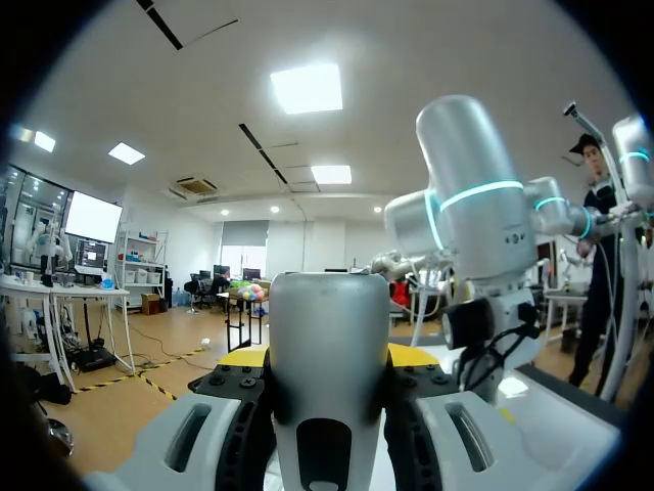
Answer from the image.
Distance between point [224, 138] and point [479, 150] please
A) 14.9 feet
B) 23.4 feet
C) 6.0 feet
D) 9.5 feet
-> D
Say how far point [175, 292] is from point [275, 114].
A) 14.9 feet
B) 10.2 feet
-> A
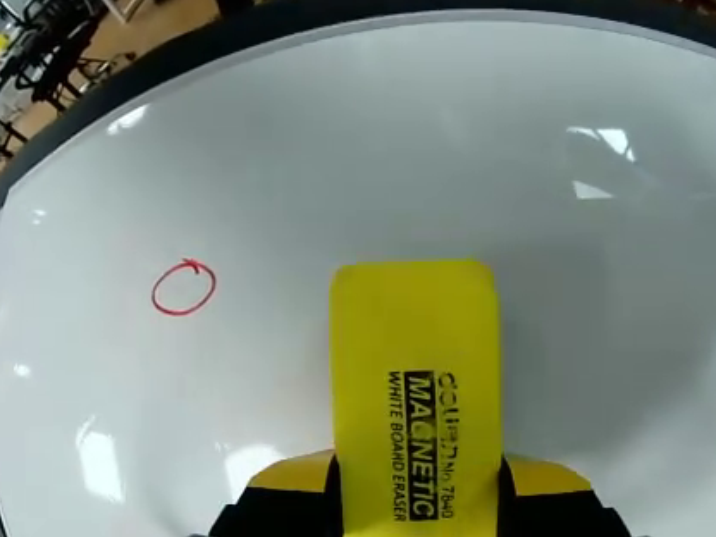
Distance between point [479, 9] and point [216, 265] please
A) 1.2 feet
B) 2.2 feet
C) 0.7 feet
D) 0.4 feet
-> C
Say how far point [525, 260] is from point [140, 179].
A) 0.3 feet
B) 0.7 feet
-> B
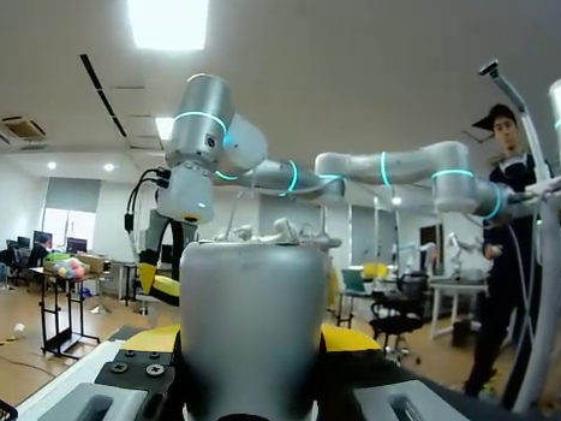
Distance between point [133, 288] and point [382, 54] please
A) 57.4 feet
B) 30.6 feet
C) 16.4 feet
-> C
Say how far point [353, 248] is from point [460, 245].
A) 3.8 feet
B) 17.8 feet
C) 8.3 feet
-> C
